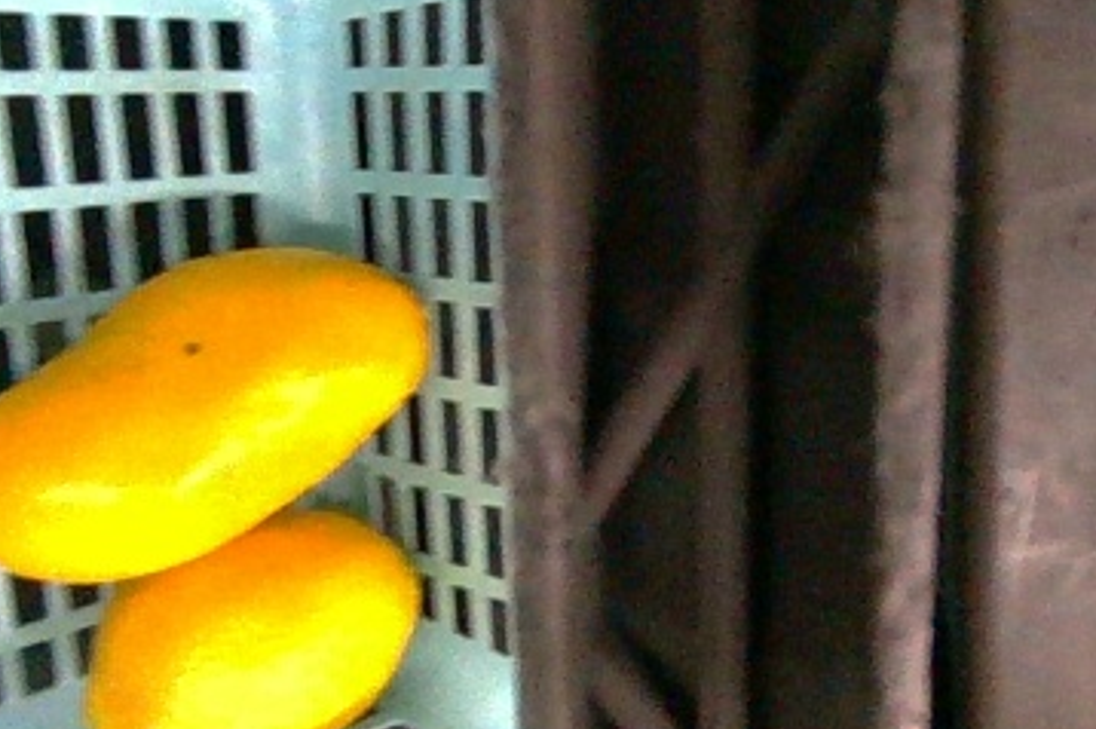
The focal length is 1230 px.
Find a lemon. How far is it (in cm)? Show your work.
Location: (261, 635)
Endpoints: (91, 725), (417, 576)
Size in the image = sqrt((417 - 91)^2 + (725 - 576)^2) = 358 px
Physical size ≈ 8.4 cm
Depth = focal length * physical size / size in the image = 1230 * 8.4 / 358 = 28.9 cm
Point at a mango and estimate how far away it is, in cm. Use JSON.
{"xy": [182, 418], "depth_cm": 26.3}
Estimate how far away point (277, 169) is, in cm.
32.2
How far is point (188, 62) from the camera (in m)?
0.308
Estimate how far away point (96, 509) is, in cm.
25.8
